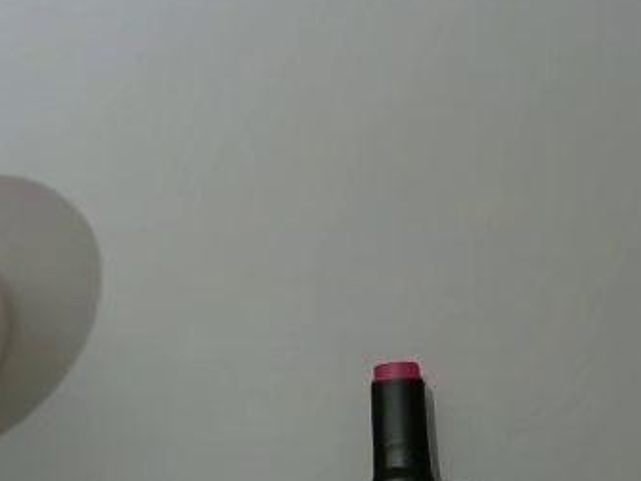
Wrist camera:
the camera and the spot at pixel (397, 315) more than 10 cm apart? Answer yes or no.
yes
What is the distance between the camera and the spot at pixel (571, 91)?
about 19.7 cm
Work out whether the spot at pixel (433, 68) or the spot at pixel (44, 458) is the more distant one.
the spot at pixel (433, 68)
